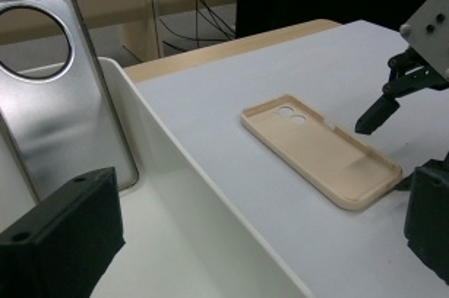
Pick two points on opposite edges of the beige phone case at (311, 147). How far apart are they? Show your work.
Real size: about 17.5 cm
Edges: (250, 108), (383, 194)
Size in pixels = sqrt((383 - 250)^2 + (194 - 108)^2) = 158 px
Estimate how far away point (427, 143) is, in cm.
35.3
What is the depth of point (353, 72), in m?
0.472
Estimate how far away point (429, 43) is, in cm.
19.5
